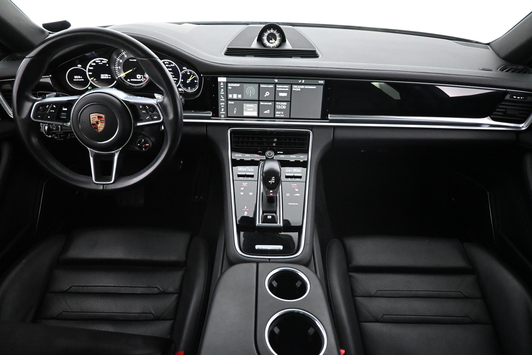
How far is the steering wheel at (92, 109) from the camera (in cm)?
83.8
